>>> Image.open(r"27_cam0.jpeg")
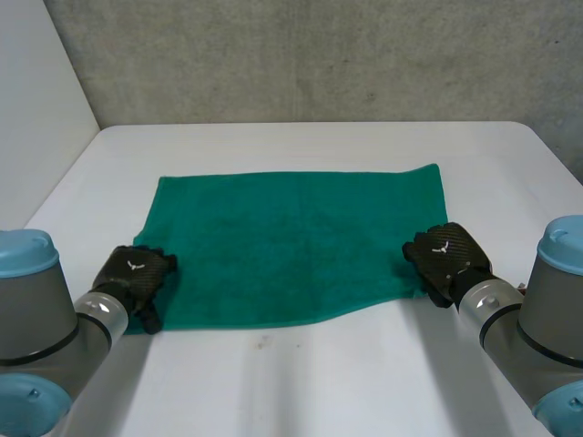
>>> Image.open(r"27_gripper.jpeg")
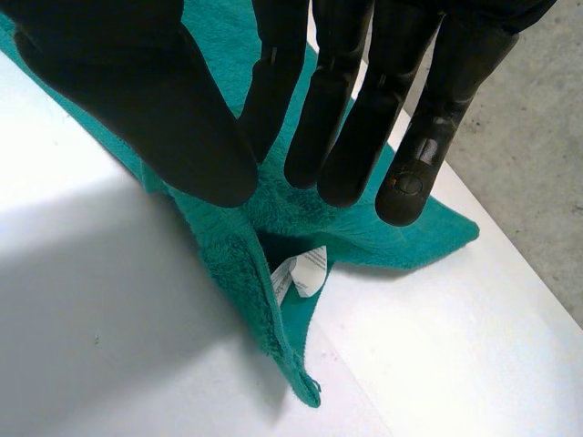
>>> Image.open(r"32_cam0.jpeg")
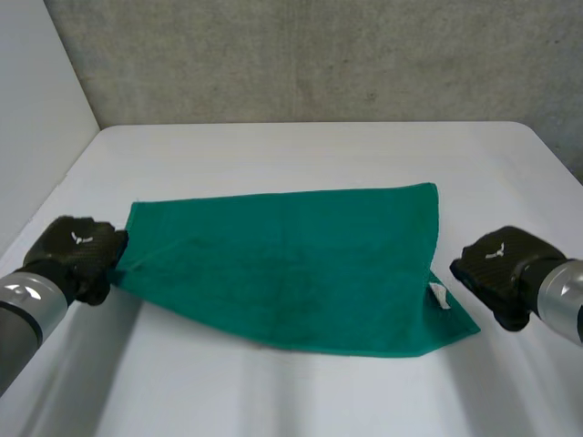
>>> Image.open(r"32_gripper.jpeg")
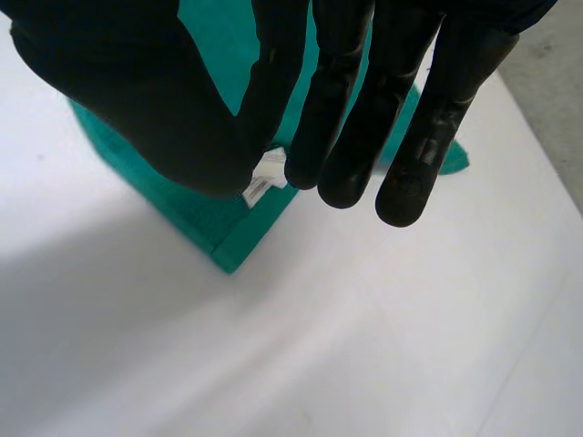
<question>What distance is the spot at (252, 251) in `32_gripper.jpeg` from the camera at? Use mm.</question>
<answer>about 262 millimetres</answer>
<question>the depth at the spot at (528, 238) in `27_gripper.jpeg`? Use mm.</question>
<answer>about 602 millimetres</answer>
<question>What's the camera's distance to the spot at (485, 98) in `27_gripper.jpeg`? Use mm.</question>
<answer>about 593 millimetres</answer>
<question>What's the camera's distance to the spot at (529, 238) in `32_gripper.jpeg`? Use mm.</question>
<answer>about 485 millimetres</answer>
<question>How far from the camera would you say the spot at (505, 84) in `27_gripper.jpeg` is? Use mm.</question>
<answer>about 573 millimetres</answer>
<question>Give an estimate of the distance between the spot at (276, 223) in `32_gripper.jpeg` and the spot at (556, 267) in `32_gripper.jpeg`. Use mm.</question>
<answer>about 450 millimetres</answer>
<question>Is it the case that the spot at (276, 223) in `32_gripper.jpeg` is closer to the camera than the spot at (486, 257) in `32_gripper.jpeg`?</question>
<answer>yes</answer>
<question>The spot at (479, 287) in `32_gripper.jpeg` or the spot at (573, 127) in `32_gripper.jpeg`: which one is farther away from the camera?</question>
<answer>the spot at (573, 127) in `32_gripper.jpeg`</answer>
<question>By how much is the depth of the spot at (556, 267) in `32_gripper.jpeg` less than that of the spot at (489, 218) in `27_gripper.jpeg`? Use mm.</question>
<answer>113 millimetres</answer>
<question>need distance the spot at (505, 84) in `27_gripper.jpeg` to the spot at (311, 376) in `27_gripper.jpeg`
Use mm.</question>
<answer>about 595 millimetres</answer>
